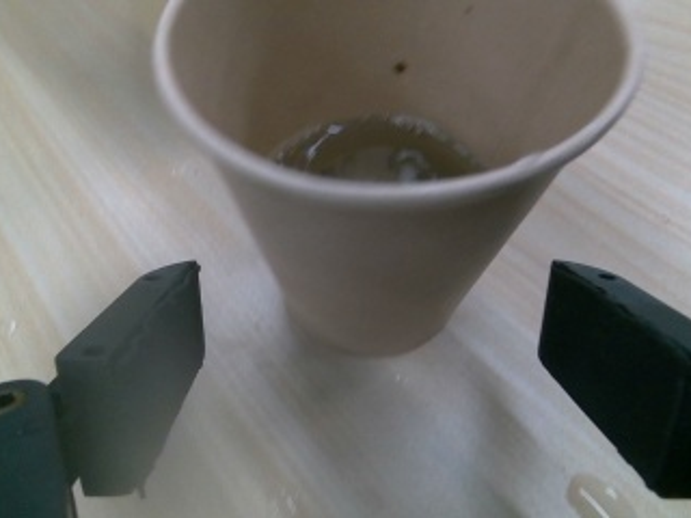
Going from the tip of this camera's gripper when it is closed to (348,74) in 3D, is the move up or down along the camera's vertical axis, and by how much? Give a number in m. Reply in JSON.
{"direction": "up", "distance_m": 0.053}

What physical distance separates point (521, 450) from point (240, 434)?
2.76 inches

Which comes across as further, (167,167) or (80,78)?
(80,78)

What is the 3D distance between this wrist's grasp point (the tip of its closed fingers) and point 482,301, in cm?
4.3

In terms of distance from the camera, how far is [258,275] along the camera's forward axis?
0.471ft

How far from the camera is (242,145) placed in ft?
0.345

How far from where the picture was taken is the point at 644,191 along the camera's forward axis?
0.158 meters

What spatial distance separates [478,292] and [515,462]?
0.153ft

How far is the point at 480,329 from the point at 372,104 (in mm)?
69

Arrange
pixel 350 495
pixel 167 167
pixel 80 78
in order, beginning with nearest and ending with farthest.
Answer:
pixel 350 495 → pixel 167 167 → pixel 80 78

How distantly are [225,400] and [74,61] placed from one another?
17.2 centimetres

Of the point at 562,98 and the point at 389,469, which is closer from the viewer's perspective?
the point at 562,98

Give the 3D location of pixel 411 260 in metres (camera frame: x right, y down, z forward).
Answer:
(0.011, 0.000, 0.076)

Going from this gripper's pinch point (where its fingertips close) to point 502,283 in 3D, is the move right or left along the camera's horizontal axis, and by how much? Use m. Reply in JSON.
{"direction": "right", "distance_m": 0.041}

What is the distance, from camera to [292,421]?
0.396ft

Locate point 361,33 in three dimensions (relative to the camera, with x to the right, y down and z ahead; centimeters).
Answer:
(0.4, -5.3, 11.0)

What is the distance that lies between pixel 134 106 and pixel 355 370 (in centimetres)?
13.9

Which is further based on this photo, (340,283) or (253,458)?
(253,458)

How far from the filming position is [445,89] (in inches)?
4.60

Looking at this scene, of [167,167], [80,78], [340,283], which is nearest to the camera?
[340,283]

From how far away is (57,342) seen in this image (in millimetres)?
133

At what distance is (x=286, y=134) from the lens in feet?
0.390

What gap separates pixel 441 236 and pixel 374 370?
0.066 metres

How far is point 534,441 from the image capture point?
0.385 feet

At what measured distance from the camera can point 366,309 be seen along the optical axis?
0.318 feet

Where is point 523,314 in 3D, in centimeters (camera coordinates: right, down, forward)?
(5.1, 1.6, 13.6)

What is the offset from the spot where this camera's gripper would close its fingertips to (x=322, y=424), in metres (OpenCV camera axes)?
(-0.011, 0.036, 0.008)
